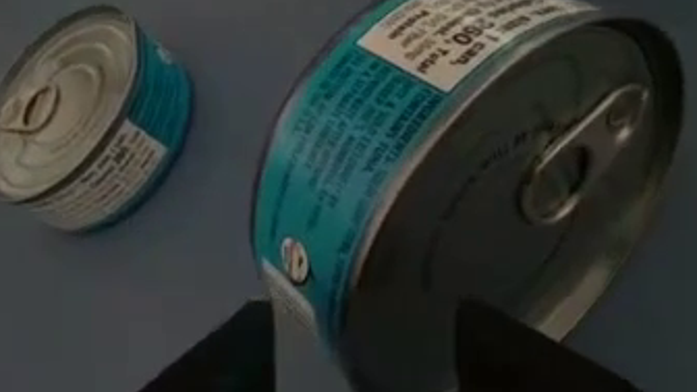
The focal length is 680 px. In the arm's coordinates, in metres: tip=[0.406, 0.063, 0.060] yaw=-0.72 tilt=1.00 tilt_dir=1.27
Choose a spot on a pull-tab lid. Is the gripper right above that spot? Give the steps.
Pull-tab lid: at (503, 281)
Spot straight below the gripper: (363, 323)
Gap right in the image ≈ 0.016 m
Gap up in the image ≈ 0.013 m
Image right, in the arm's axes = (cos(yaw), sin(yaw)) = (cos(-0.72), sin(-0.72)) = (0.752, -0.659)
Image up, in the arm's axes = (-sin(yaw), cos(yaw)) = (0.659, 0.752)
Move = gap right * image right + gap up * image up = 0.016 * (0.752, -0.659) + 0.013 * (0.659, 0.752) = (0.021, -0.001) m
Goal = tip + move = (0.406, 0.063) + (0.021, -0.001) = (0.427, 0.062) m
Length of the move = sqrt(0.021^2 + (-0.001)^2) = 0.021 m
Lined up (within 0.02 m)? 0.021 >= 0.02, so no
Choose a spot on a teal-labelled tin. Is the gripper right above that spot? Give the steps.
Teal-labelled tin: at (482, 187)
Spot straight below the gripper: (363, 323)
Gap right in the image ≈ 0.022 m
Gap up in the image ≈ 0.019 m
Image right, in the arm's axes = (cos(yaw), sin(yaw)) = (cos(-0.72), sin(-0.72)) = (0.752, -0.659)
Image up, in the arm's axes = (-sin(yaw), cos(yaw)) = (0.659, 0.752)
Move = gap right * image right + gap up * image up = 0.022 * (0.752, -0.659) + 0.019 * (0.659, 0.752) = (0.029, 0.000) m
Goal = tip + move = (0.406, 0.063) + (0.029, 0.000) = (0.435, 0.063) m
Length of the move = sqrt(0.029^2 + 0.000^2) = 0.029 m
Lined up (within 0.02 m)? 0.029 >= 0.02, so no
